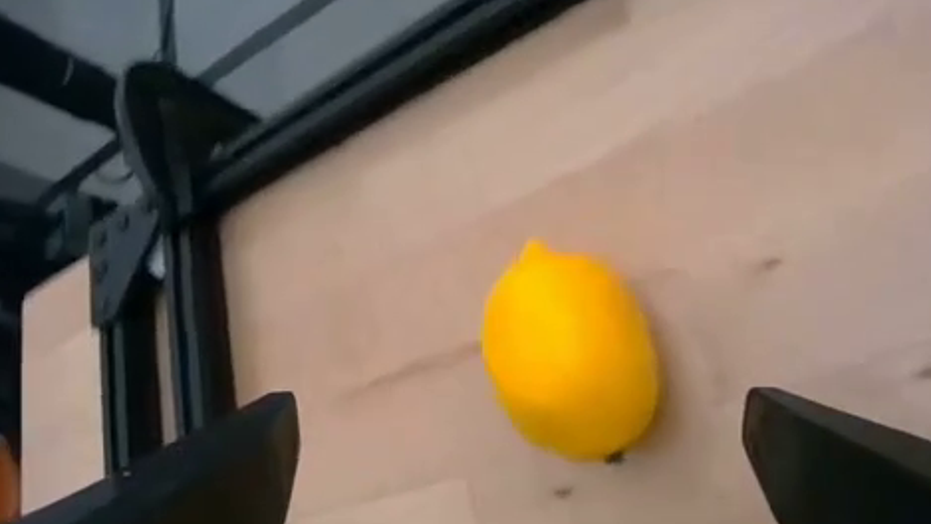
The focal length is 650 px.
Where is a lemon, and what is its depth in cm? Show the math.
Position in the image: (568, 350)
Opposite edges: (520, 255), (619, 452)
Apparent span = √((619 − 520)² + (452 − 255)²) = 220 px
Physical span ≈ 6.6 cm
Distance from the camera = focal length × physical span / apparent span = 650 × 6.6 / 220 = 19.5 cm
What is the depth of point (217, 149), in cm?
33.3
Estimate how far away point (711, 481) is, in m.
0.196
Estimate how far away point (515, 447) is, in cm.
23.1
